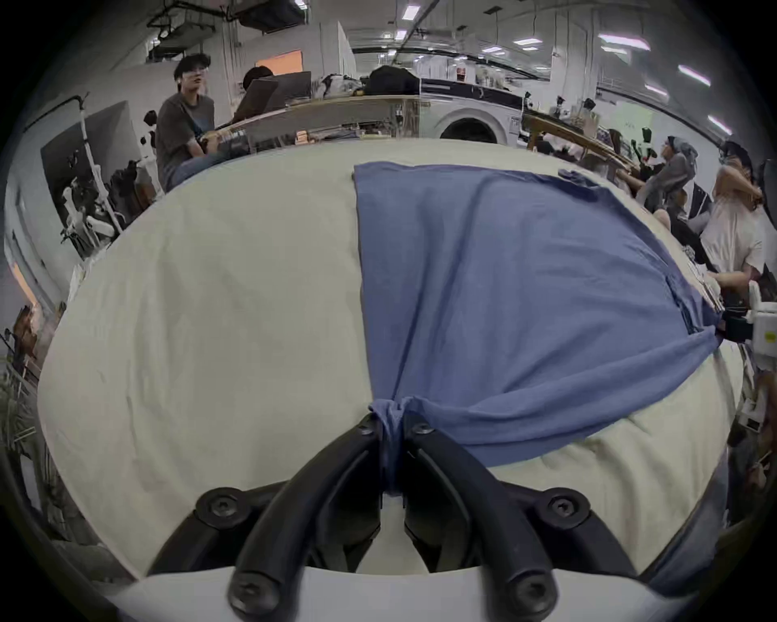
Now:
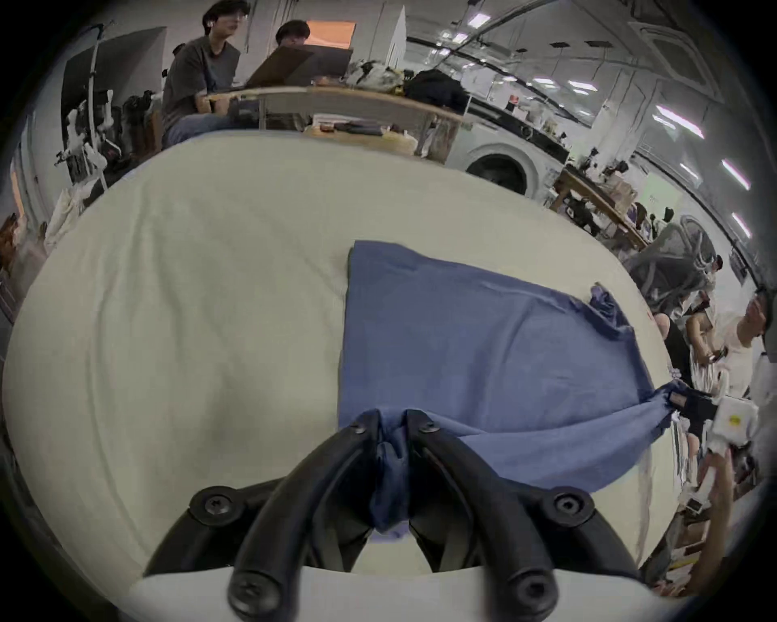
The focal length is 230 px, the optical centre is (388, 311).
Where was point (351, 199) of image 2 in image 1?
[345, 160]
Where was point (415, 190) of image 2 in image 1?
[392, 150]
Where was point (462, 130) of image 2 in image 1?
[423, 108]
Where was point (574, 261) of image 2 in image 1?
[545, 170]
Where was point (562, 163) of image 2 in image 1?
[520, 109]
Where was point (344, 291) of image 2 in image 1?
[353, 187]
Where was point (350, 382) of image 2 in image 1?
[365, 211]
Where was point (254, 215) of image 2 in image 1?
[278, 179]
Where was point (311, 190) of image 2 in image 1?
[314, 163]
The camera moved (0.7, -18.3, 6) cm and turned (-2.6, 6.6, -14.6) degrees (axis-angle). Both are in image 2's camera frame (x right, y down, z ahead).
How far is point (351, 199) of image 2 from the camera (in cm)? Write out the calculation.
Same point in image 1: (345, 160)
Lens distortion: too large to triangulate
Estimated depth ≈ 34.2 cm
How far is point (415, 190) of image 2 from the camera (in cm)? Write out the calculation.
Same point in image 1: (392, 150)
Lens distortion: too large to triangulate
Estimated depth ≈ 42.6 cm
